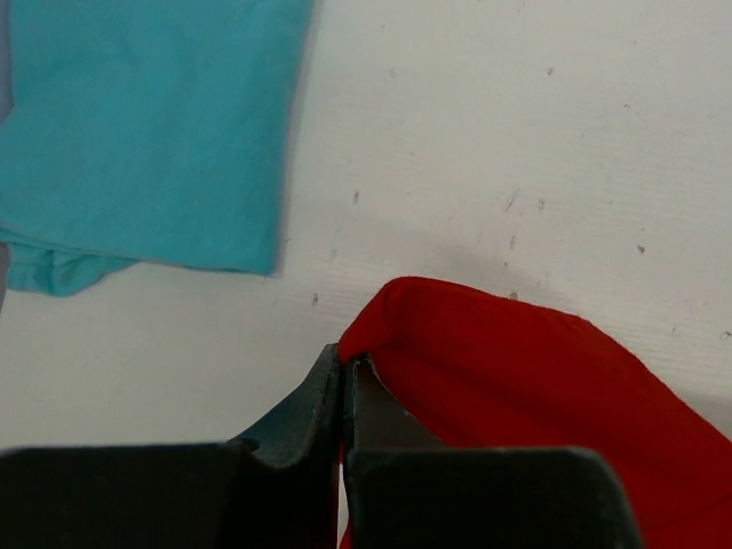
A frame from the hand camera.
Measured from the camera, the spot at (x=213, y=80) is 0.246 m away.
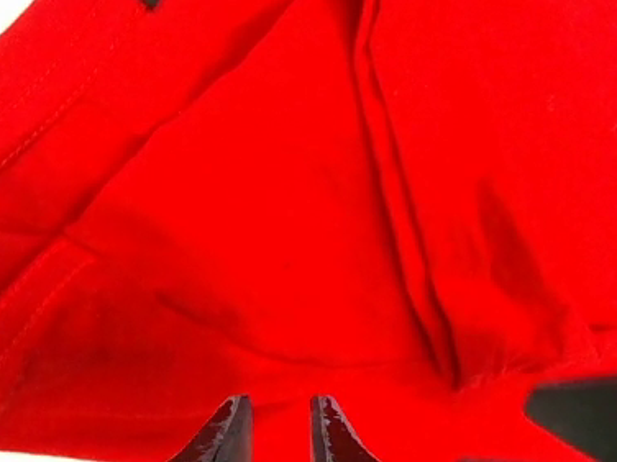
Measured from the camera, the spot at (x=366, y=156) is 0.205 m away.
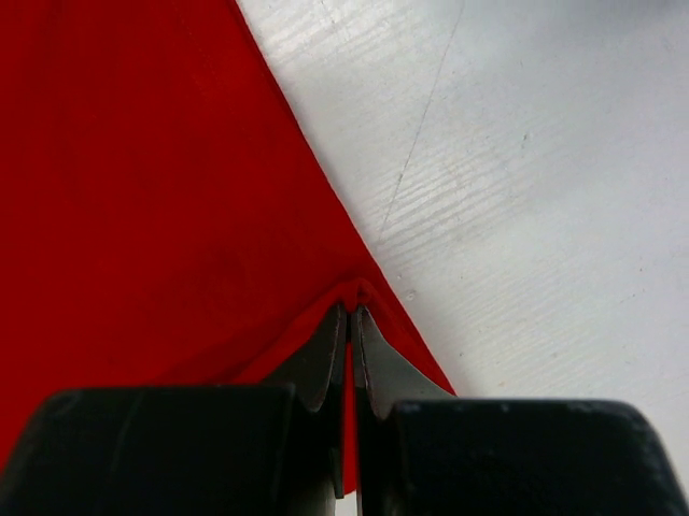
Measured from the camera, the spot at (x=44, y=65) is 0.138 m away.
